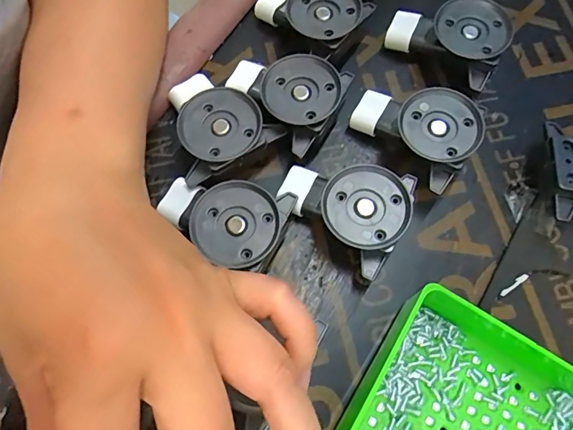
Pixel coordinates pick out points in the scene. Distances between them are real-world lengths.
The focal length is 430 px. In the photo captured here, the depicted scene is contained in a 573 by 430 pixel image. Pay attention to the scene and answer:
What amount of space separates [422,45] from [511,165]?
8.7cm

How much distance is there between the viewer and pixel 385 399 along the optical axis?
0.637ft

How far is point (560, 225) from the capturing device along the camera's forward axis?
9.21 inches

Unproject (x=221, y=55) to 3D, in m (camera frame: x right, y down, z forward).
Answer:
(-0.040, -0.098, 0.264)

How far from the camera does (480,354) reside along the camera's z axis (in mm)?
203

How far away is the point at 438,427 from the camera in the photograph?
0.632 ft

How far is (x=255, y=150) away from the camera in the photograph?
0.726 ft

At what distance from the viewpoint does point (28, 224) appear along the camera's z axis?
0.14 meters

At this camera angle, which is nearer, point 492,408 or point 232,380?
point 232,380

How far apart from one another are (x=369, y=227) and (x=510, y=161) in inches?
4.12

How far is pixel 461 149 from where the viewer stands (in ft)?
0.72

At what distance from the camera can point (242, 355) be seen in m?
0.14

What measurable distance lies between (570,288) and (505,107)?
4.26 inches

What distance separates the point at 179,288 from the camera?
137 mm

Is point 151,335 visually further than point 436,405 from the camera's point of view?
No

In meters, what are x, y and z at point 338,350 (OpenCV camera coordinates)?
(0.025, 0.067, 0.215)

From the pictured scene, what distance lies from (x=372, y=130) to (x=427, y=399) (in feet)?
0.46

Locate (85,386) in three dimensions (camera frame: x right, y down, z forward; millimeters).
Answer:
(-54, 46, 117)

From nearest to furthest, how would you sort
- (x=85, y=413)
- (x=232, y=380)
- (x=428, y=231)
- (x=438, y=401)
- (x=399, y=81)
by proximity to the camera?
(x=85, y=413) < (x=232, y=380) < (x=438, y=401) < (x=428, y=231) < (x=399, y=81)

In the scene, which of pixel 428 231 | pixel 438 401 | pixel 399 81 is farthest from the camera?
pixel 399 81

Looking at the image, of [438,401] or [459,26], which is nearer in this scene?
[438,401]

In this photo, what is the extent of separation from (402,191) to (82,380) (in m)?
0.15

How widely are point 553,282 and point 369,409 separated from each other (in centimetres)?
11.9
